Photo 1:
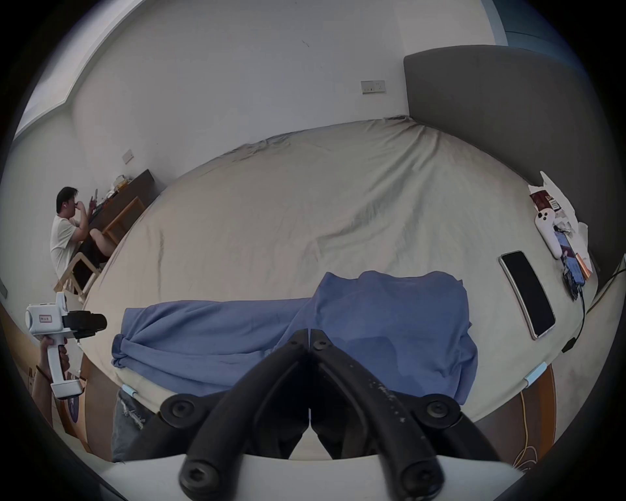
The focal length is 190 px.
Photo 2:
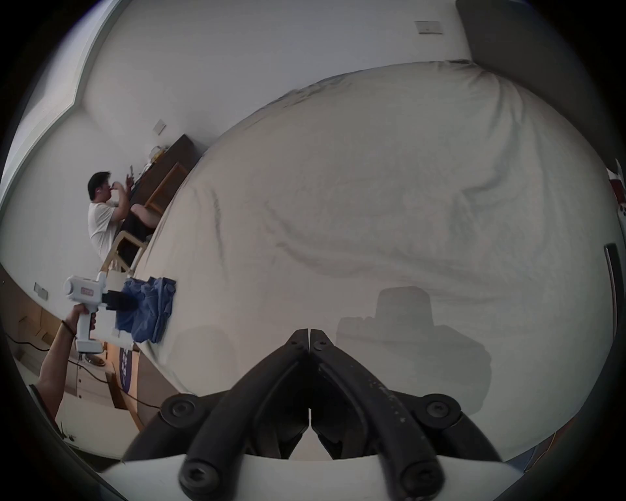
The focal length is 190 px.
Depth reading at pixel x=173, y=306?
33.1 cm
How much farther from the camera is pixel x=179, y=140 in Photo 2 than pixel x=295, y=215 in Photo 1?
73.5 cm
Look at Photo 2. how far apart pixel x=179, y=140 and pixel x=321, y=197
169.6 cm
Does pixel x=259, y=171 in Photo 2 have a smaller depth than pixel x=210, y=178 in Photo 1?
yes
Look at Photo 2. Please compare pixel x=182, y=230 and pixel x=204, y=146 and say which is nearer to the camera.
pixel x=182, y=230
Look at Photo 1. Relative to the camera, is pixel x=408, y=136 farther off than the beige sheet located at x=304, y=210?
yes
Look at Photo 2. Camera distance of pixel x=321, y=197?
27.8 cm
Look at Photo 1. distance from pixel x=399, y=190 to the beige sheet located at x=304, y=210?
22.7 cm
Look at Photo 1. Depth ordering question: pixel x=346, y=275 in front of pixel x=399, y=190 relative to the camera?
yes
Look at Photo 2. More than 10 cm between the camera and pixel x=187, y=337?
yes
